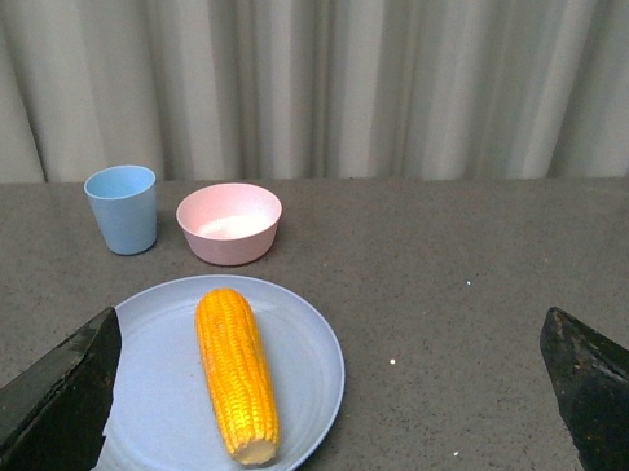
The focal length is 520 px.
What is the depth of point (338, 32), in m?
0.677
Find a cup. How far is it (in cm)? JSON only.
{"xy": [117, 212], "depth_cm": 54.9}
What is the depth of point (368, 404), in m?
0.407
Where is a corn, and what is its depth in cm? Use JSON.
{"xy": [234, 364], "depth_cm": 38.3}
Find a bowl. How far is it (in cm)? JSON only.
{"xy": [229, 219], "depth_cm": 63.9}
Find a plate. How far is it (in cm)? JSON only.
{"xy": [163, 458], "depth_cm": 36.5}
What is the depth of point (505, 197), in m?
0.689
